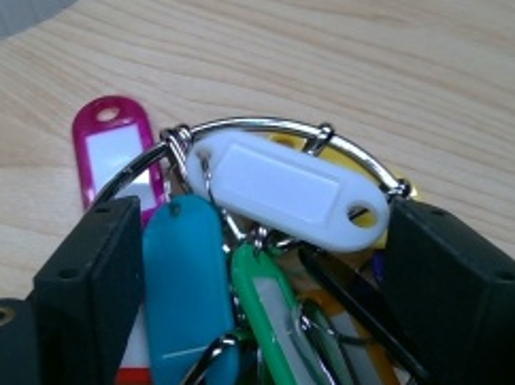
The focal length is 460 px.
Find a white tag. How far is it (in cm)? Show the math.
Position in the image: (273, 183)
Edge pixels: (190, 150), (383, 228)
Apparent size = sqrt((383 - 190)^2 + (228 - 150)^2) = 208 px
Real size ≈ 4.4 cm
Distance = focal length * real size / apparent size = 460 * 4.4 / 208 = 9.7 cm
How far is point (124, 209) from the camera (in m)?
0.087
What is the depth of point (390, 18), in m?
0.161
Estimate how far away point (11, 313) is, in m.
0.063
